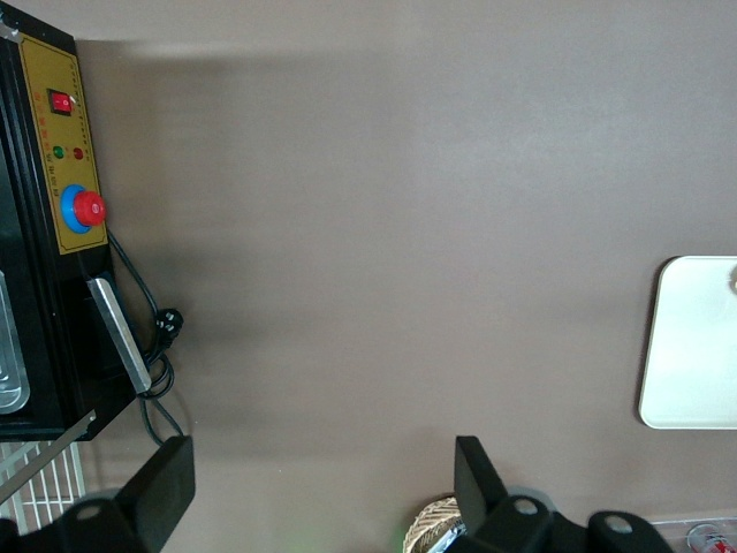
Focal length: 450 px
Query: Which object lies further away from the lens, pixel column 44, row 302 or pixel column 359, row 430?
Result: Pixel column 359, row 430.
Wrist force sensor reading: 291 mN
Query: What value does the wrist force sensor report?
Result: 291 mN
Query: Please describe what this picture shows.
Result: The picture shows a plain greyish-beige surface with a black device bearing a yellow control panel on the left, a white rounded rectangular object on the right, and black gripper parts along the bottom edge.
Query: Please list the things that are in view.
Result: In view are a black device with a yellow control panel, a black cable with a plug, a white wire rack, a white rounded rectangular object, a woven-looking item and black gripper parts.
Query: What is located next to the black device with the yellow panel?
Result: A coiled black cable with a plug lies next to the device.
